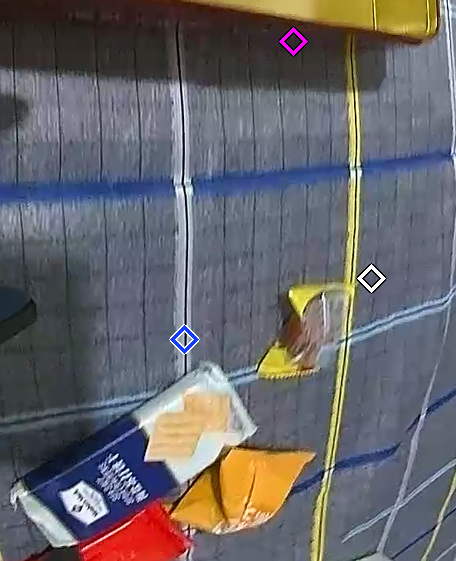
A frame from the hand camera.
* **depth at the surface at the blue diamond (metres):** 0.242
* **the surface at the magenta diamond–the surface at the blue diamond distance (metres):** 0.155
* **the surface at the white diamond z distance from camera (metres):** 0.307
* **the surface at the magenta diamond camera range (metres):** 0.231
